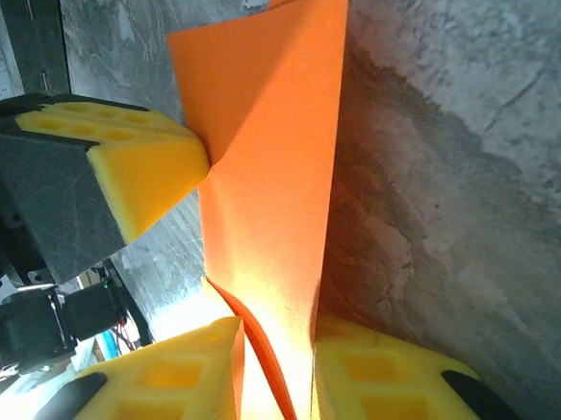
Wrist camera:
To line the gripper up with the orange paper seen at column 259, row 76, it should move 0 in to the left and 2 in up.
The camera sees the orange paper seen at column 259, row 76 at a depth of 4 in.
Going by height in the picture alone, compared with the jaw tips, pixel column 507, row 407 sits lower.
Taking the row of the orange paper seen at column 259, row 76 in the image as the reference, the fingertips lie below it.
